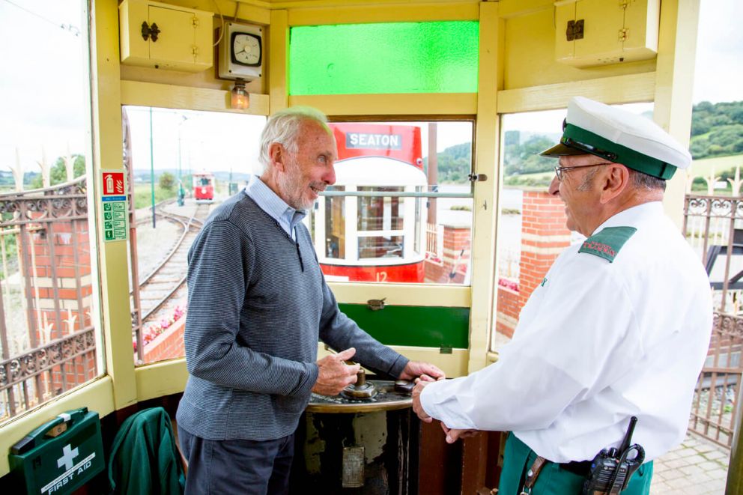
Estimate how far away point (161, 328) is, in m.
2.916
